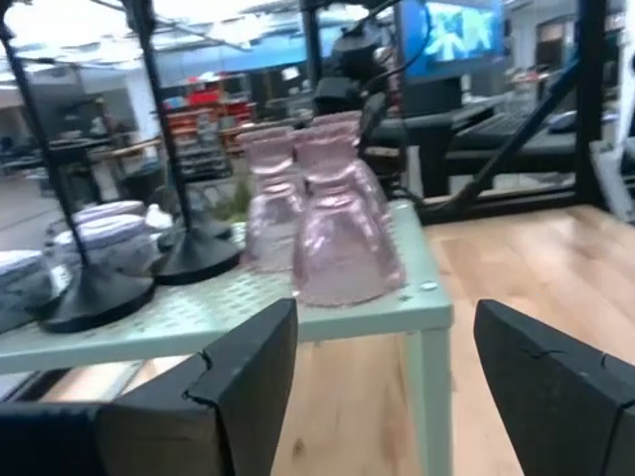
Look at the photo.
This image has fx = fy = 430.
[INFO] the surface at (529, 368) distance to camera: 0.08 metres
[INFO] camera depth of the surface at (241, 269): 0.32 metres
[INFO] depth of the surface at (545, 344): 0.08 metres
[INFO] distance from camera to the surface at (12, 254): 0.31 metres
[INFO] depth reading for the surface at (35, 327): 0.28 metres
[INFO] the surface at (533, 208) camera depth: 0.62 metres
